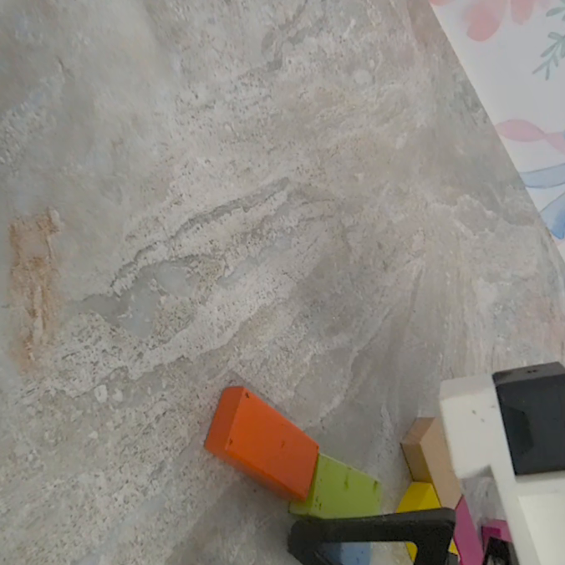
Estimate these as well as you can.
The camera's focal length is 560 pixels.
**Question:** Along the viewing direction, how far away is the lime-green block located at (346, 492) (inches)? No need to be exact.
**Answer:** 12 in

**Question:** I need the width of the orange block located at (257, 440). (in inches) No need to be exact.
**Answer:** 1 in

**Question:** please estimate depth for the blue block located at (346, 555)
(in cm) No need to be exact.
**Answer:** 29 cm

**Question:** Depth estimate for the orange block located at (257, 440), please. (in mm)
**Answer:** 253 mm

